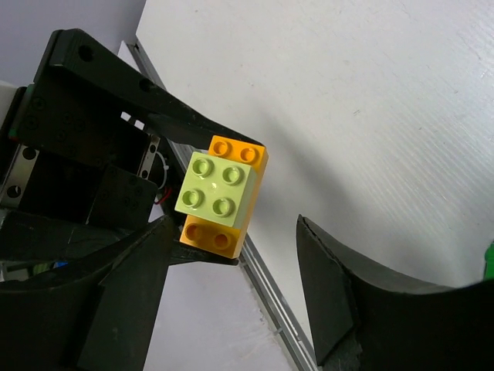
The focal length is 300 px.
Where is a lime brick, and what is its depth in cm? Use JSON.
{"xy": [218, 185], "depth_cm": 14.8}
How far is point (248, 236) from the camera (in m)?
0.399
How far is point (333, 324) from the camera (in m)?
0.090
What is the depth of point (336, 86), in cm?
29.2
